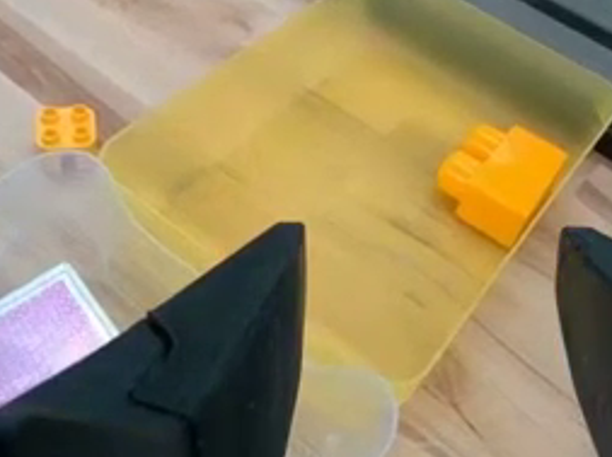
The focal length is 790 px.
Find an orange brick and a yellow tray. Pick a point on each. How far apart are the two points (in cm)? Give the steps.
Orange brick: pixel (497, 175), depth ≈ 45.6 cm
Yellow tray: pixel (308, 134), depth ≈ 49.5 cm
Gap in the image plane ≈ 11.4 cm
Depth gap = 49.5 - 45.6 = 3.9 cm
Distance = √(gap in the image plane² + depth gap²) = √(11.4² + 3.9²) = 12.0 cm
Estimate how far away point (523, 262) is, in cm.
45.5
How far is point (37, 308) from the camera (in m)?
0.352
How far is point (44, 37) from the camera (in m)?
0.517
